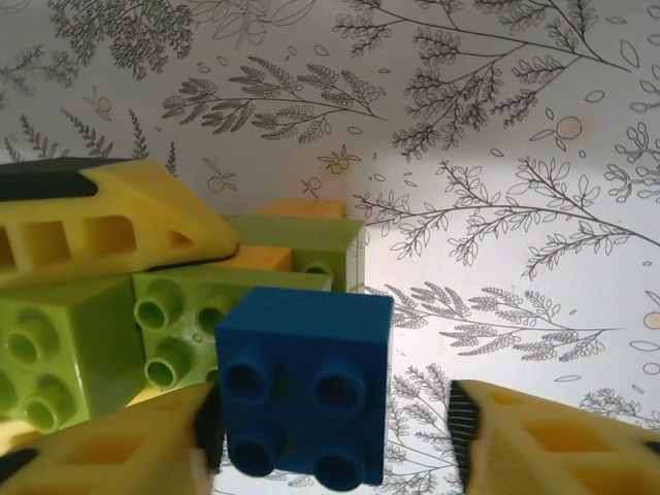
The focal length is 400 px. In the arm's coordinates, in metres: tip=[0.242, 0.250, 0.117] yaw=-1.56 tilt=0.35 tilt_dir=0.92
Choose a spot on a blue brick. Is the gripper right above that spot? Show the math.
Blue brick: at (305, 398)
Going straight down, the gripper lands at: (338, 400)
Error right in the picture ≈ -0.001 m
Error up in the picture ≈ 0.012 m
Picture right, in the arm's axes = (cos(yaw), sin(yaw)) = (cos(-1.56), sin(-1.56)) = (0.011, -1.000)
Picture up, in the arm's axes = (-sin(yaw), cos(yaw)) = (1.000, 0.011)
Move = error right × picture right + error up × picture up = -0.001 × (0.011, -1.000) + 0.012 × (1.000, 0.011) = (0.012, 0.001) m
Goal = tip + move = (0.242, 0.250) + (0.012, 0.001) = (0.254, 0.251) m
Distance to move = √(0.012² + 0.001²) = 0.012 m
Lined up (within 0.02 m)? 0.012 < 0.02, so yes
